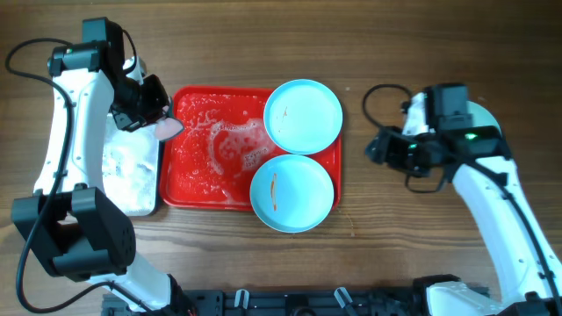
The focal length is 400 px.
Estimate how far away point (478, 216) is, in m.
0.50
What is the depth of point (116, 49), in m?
0.63
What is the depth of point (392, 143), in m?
0.69
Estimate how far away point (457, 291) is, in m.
0.62
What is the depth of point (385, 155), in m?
0.68
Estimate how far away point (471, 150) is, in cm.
51.5
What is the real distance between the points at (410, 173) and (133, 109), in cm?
48.9
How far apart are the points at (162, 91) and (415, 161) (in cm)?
45.0
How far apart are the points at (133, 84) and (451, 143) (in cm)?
49.4
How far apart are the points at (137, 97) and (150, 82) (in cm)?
5.9
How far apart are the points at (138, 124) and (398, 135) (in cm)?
45.8
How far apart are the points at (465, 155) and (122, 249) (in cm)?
43.8
